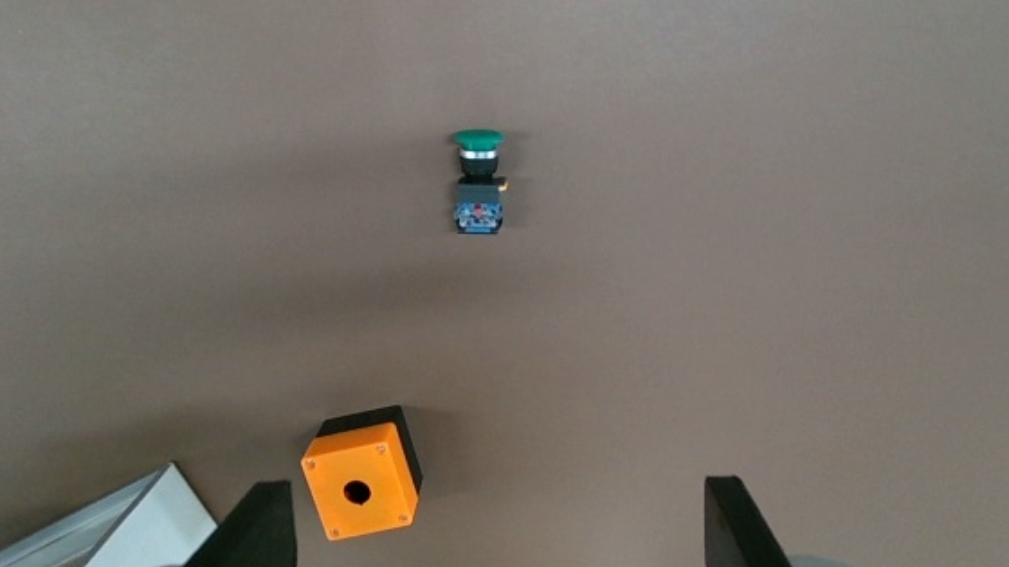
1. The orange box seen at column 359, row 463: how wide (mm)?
90
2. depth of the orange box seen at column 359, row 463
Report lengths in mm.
554
